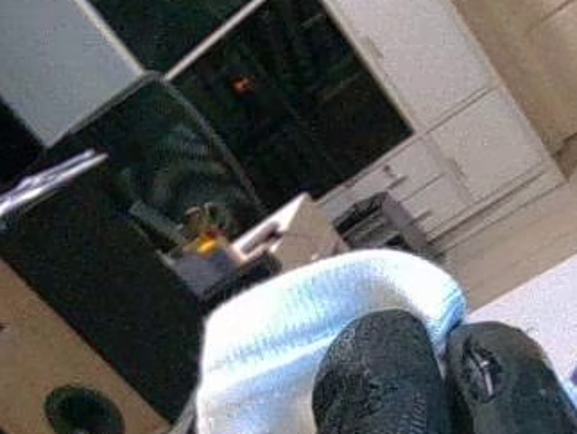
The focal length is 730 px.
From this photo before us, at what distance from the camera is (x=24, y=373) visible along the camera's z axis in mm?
994

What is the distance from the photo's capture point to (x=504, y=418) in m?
0.066

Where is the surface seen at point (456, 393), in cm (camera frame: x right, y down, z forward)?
(1.8, 2.0, 7.9)

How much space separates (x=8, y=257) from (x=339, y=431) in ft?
3.071

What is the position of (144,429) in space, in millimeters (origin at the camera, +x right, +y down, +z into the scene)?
(-196, 287, 989)

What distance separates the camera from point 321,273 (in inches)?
4.01

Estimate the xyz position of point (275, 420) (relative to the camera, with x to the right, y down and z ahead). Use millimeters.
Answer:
(-2, 29, 103)

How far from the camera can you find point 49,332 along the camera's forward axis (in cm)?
95.9

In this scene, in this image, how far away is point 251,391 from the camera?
0.103m

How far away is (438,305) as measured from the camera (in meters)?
0.092

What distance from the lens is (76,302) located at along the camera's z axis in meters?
0.978

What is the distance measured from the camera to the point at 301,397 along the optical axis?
101mm

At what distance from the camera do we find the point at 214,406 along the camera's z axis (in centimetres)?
10.5
